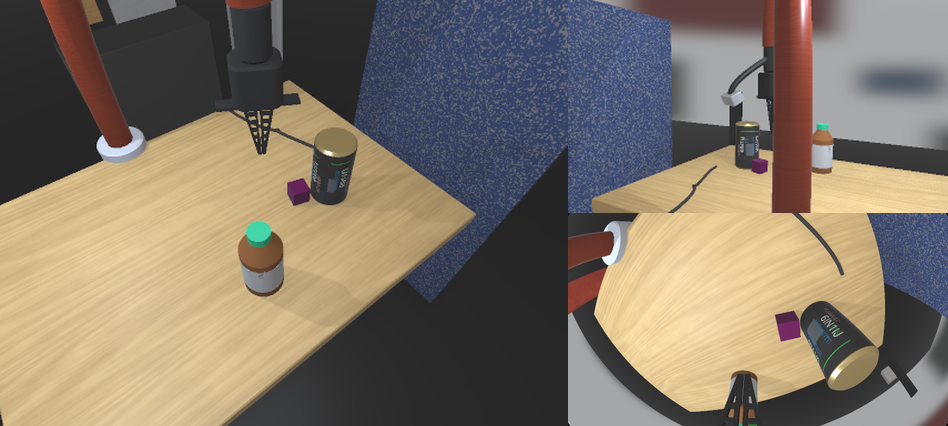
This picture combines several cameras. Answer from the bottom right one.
**How far ahead of your fingertips is the can, counting only the way the gripper faces?**
0.7 cm

**fingertips to the block, forward component along the gripper's pointing direction only?**
7.8 cm

**I need to point straight at the can. How much left/right, how much up/down?**
Right 9.0 cm, up 2.4 cm

**For a straight-on approach to the block, what lateral and vertical repositioning does the gripper need first?**
Right 5.5 cm, up 0.8 cm

